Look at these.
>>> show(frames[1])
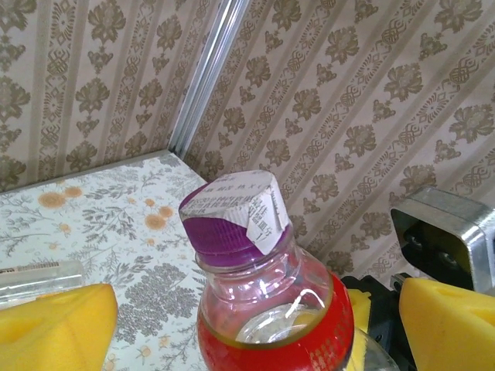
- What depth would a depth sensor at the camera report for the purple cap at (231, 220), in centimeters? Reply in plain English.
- The distance from the camera to the purple cap at (231, 220) is 7.9 cm.
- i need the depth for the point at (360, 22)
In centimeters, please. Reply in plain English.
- The z-distance from the camera to the point at (360, 22) is 57.3 cm.
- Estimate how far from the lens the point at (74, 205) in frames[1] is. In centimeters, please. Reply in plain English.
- The z-distance from the camera to the point at (74, 205) in frames[1] is 53.8 cm.
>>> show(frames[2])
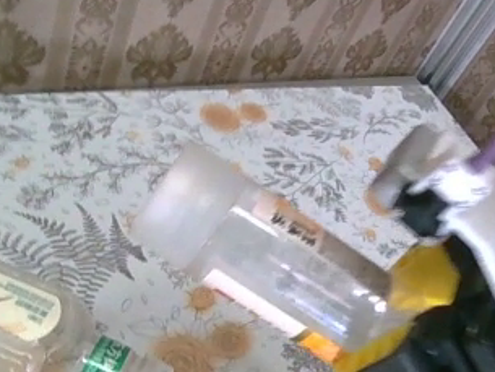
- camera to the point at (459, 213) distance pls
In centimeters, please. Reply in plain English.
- In this image, the depth of the point at (459, 213) is roughly 24.3 cm.
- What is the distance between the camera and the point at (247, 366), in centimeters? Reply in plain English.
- The photo places the point at (247, 366) at a depth of 45.9 cm.
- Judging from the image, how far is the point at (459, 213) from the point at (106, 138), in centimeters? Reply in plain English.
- The distance from the point at (459, 213) to the point at (106, 138) is 38.1 cm.
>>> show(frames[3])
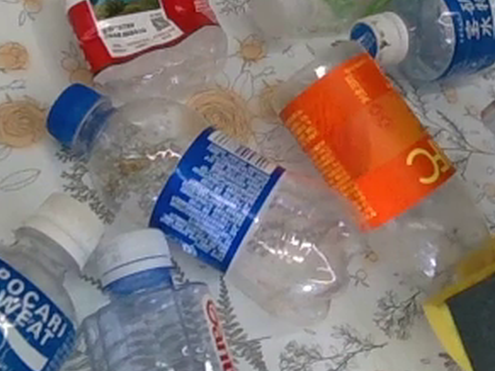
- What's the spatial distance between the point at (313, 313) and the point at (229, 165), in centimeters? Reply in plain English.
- The vector from the point at (313, 313) to the point at (229, 165) has a length of 7.7 cm.
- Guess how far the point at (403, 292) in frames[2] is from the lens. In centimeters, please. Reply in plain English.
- The photo places the point at (403, 292) in frames[2] at a depth of 31.0 cm.
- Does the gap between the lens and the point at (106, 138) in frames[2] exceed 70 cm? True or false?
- False.
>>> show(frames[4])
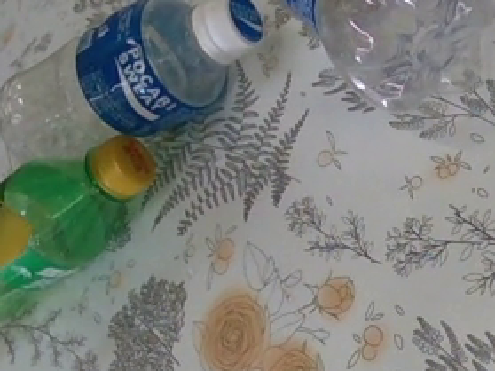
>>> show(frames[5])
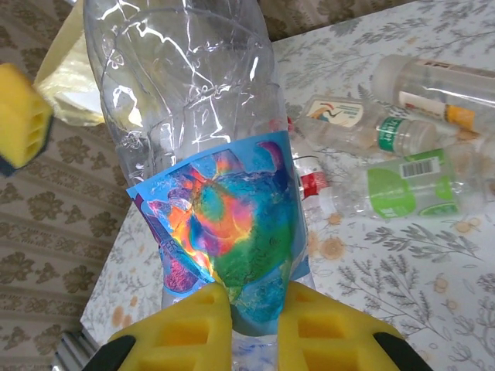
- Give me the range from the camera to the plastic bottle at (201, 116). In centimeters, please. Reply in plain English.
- Seen from the camera, the plastic bottle at (201, 116) lies at a depth of 9.2 cm.
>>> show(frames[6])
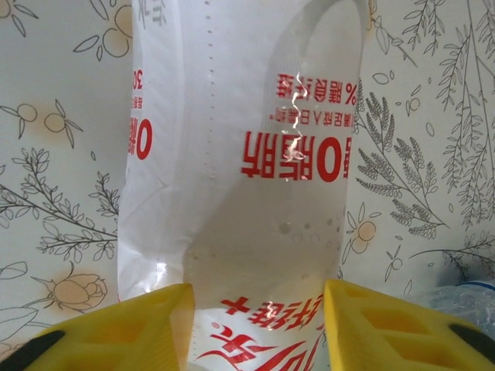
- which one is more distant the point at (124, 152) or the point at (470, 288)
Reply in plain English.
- Given the point at (124, 152) and the point at (470, 288), the farther one from the lens is the point at (470, 288).
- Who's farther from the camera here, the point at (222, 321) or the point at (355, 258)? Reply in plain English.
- In terms of distance to the camera, between the point at (222, 321) and the point at (355, 258) the larger belongs to the point at (355, 258).
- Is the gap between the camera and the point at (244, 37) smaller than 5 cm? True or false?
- False.
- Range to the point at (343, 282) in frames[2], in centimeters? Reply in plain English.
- The camera is separated from the point at (343, 282) in frames[2] by 31.0 cm.
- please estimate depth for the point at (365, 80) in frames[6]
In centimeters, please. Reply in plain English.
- Relative to the camera, the point at (365, 80) in frames[6] sits at a depth of 13.9 cm.
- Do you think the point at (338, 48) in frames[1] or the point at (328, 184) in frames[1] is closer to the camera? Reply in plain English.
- Looking at the point at (338, 48) in frames[1] and the point at (328, 184) in frames[1], what sits nearer the lens is the point at (338, 48) in frames[1].
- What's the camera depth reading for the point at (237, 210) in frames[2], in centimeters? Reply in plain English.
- From the lens, the point at (237, 210) in frames[2] is about 31.1 cm away.
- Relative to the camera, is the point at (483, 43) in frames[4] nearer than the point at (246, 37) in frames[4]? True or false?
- True.
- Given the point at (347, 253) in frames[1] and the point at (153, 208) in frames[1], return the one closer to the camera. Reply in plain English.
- Between the point at (153, 208) in frames[1] and the point at (347, 253) in frames[1], the nearer to the camera turns out to be the point at (153, 208) in frames[1].
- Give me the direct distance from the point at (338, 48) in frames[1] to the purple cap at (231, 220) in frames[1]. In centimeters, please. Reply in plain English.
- The segment joining the point at (338, 48) in frames[1] and the purple cap at (231, 220) in frames[1] has a length of 62.7 cm.
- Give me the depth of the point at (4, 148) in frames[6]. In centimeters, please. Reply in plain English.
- The z-distance from the camera to the point at (4, 148) in frames[6] is 10.6 cm.
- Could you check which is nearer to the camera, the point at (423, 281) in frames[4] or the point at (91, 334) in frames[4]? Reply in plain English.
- Comparing how far the point at (423, 281) in frames[4] and the point at (91, 334) in frames[4] are from the camera, the nearer is the point at (423, 281) in frames[4].
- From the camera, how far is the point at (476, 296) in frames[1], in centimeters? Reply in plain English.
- The point at (476, 296) in frames[1] has a depth from the camera of 7.7 cm.
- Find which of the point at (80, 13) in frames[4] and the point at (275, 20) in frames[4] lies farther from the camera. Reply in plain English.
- When the point at (80, 13) in frames[4] and the point at (275, 20) in frames[4] are compared by camera distance, the farther is the point at (80, 13) in frames[4].
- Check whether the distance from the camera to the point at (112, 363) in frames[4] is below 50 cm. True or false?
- True.
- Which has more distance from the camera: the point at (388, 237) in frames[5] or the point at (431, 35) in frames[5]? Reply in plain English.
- From the camera's viewpoint, the farther of the point at (431, 35) in frames[5] and the point at (388, 237) in frames[5] is the point at (431, 35) in frames[5].
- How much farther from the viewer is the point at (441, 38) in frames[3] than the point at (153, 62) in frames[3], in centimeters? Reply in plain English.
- The depth gap between the point at (153, 62) in frames[3] and the farther point at (441, 38) in frames[3] is 5.1 cm.
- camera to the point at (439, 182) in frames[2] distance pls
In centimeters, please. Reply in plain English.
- The photo places the point at (439, 182) in frames[2] at a depth of 24.0 cm.
